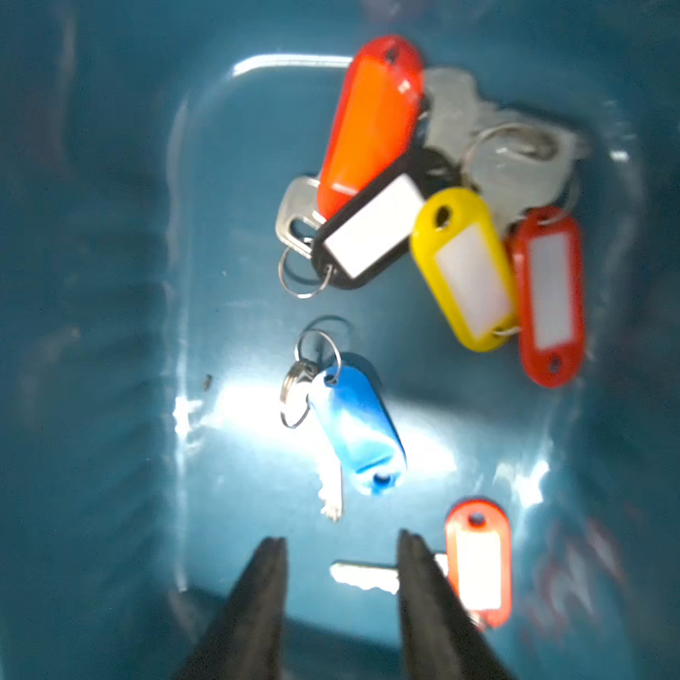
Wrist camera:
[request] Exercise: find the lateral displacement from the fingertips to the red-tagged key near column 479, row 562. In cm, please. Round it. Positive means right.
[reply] 5
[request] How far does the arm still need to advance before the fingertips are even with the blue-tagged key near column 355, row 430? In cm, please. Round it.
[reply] 4
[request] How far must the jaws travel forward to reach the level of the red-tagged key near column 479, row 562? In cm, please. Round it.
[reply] 3
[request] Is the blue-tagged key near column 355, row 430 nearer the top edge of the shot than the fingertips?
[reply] yes
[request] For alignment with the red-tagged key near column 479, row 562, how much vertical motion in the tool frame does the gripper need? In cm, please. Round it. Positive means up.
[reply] -4
